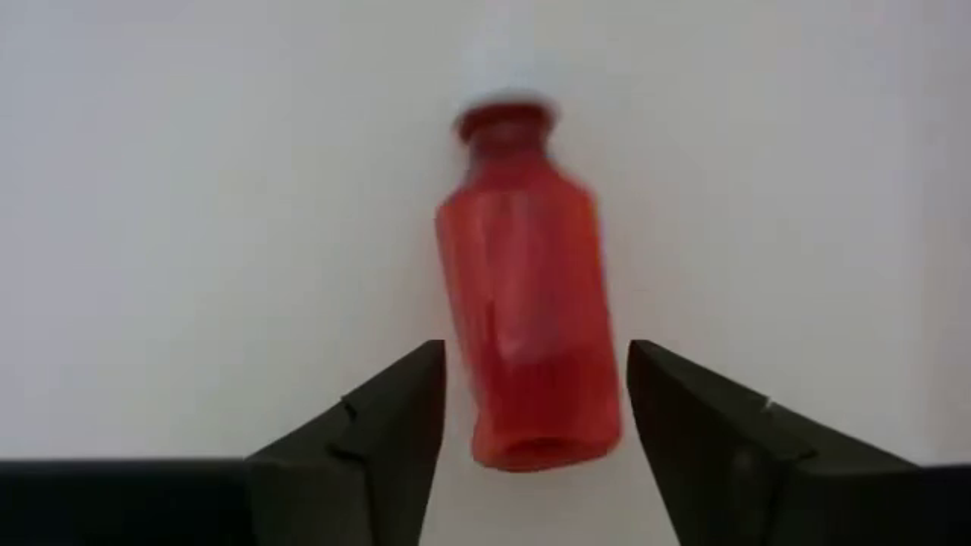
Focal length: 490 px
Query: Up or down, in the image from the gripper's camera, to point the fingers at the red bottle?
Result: Up
